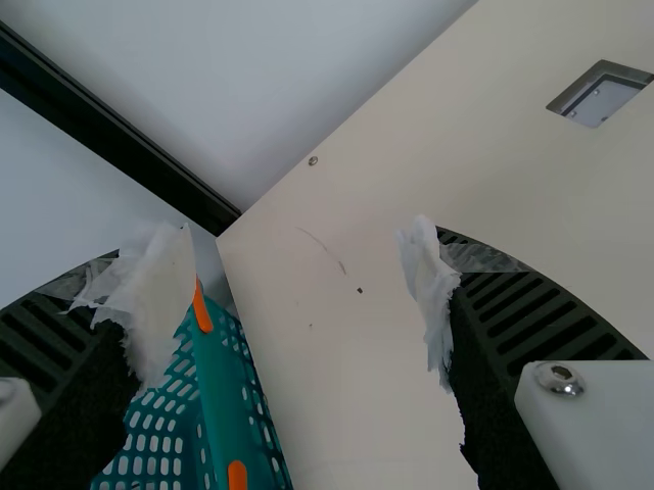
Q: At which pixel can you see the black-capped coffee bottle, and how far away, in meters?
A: Not in the image
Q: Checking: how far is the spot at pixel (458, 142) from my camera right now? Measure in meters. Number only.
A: 0.399
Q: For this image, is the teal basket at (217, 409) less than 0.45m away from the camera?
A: Yep
